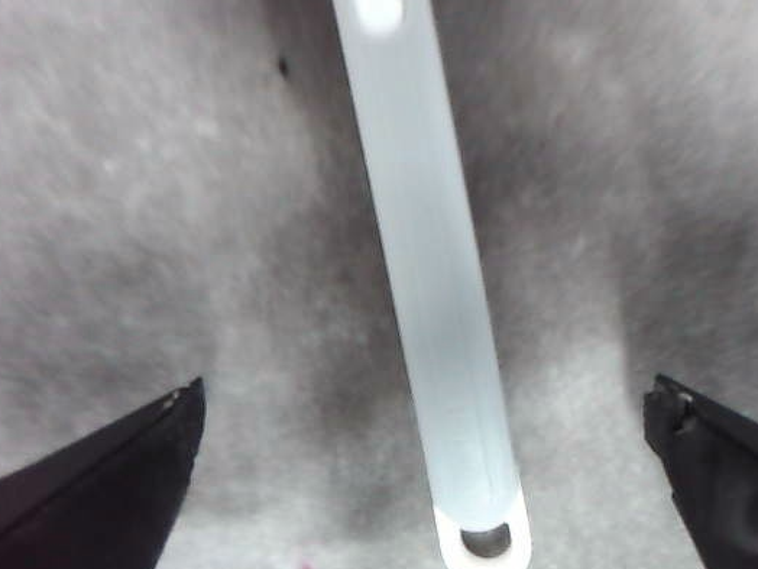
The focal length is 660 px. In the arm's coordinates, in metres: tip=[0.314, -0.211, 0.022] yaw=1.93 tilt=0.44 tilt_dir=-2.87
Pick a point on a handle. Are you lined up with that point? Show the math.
Handle: at (426, 296)
Where the gripper would land: (428, 397)
Error right in the picture ≈ 0.000 m
Error up in the picture ≈ 0.022 m
Picture right, in the arm's axes = (cos(yaw), sin(yaw)) = (cos(1.93), sin(1.93)) = (-0.352, 0.936)
Picture up, in the arm's axes = (-sin(yaw), cos(yaw)) = (-0.936, -0.352)
Move = error right × picture right + error up × picture up = 0.000 × (-0.352, 0.936) + 0.022 × (-0.936, -0.352) = (-0.021, -0.008) m
Target = tip + move = (0.314, -0.211) + (-0.021, -0.008) = (0.293, -0.219) m
Length of the move = √((-0.021)² + (-0.008)²) = 0.022 m
Lined up (within 0.02 m)? 0.022 ≥ 0.02, so no
